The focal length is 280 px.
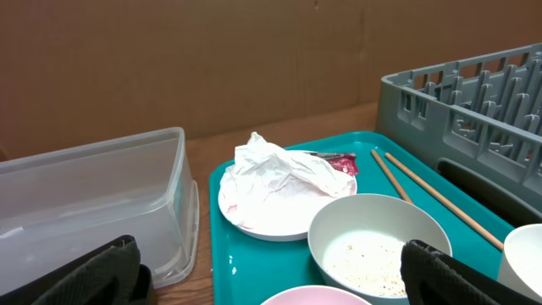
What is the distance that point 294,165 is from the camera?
0.330 metres

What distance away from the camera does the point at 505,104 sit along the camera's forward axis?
495 mm

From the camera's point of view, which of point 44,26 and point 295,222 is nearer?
point 295,222

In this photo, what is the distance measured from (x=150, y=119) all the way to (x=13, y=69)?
244 mm

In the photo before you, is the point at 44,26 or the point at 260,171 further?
the point at 44,26

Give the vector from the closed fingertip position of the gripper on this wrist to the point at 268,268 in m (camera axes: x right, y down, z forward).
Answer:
(-0.004, 0.089, 0.196)

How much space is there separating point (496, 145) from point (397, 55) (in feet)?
1.255

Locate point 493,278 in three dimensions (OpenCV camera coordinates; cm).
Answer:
(20.1, 11.3, 24.7)

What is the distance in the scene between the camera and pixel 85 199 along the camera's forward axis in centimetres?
41.3

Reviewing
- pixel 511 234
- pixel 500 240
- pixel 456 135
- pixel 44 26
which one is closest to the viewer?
pixel 511 234

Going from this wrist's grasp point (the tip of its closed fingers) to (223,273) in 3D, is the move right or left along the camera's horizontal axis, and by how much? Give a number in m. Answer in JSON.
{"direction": "left", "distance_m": 0.050}

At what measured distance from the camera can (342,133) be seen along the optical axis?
54.4cm

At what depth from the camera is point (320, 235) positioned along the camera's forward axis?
27.1 cm

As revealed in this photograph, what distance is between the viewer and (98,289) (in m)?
0.074

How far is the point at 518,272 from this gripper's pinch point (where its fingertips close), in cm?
17.3

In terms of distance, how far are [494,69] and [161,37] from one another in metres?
0.668

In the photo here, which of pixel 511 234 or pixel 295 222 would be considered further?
pixel 295 222

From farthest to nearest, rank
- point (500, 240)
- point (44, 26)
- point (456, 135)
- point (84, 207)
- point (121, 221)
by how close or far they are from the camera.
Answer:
point (44, 26)
point (84, 207)
point (456, 135)
point (500, 240)
point (121, 221)

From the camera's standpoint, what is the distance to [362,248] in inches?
10.98

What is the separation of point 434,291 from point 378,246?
0.719ft

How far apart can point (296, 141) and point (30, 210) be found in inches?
17.40

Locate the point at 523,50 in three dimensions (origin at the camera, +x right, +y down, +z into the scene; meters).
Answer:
(0.478, -0.196, 0.518)

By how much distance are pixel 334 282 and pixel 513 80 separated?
0.558 m

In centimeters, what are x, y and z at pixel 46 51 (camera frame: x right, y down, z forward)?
(-41.1, -18.6, 49.4)

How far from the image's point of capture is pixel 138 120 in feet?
1.904

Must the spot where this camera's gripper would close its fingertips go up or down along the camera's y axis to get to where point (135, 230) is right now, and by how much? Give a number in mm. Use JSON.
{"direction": "down", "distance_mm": 36}

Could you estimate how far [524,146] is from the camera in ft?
0.882
